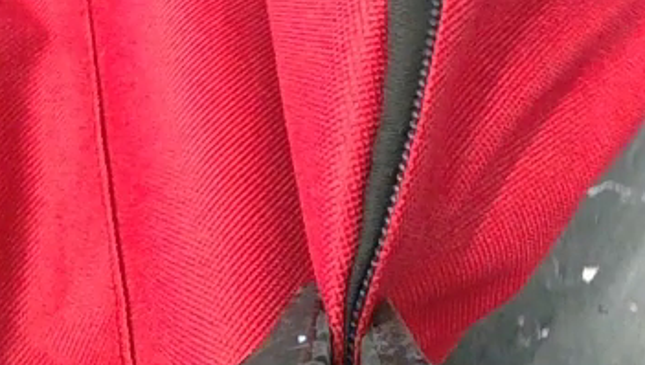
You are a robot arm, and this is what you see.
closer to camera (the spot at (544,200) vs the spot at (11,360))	The spot at (544,200)
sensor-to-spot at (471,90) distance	13.7 cm
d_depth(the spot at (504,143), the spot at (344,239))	2.6 cm
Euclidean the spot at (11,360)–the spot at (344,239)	12.1 cm
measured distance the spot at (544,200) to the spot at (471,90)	3.2 cm
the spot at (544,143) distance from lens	15.4 cm
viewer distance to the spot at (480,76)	13.8 cm
